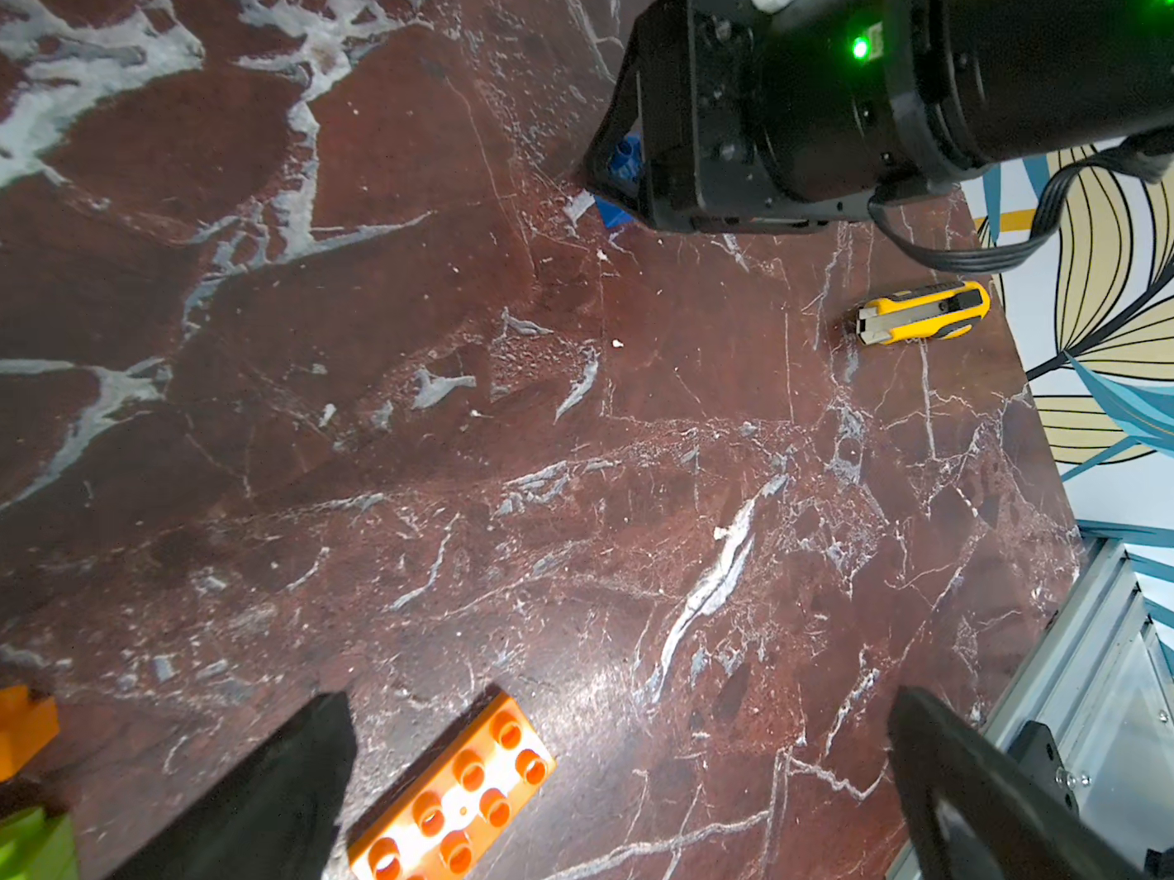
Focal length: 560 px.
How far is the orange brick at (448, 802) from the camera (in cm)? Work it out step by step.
Real size ~ 3.4 cm
Edge pixels: (420, 775), (491, 845)
Size in pixels = sqrt((491 - 420)**2 + (845 - 775)**2) = 100 px
Depth = focal length * real size / size in pixels = 560 * 3.4 / 100 = 19.0 cm
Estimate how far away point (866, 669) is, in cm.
31.3
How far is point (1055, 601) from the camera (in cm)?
43.4
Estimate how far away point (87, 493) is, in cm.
16.0
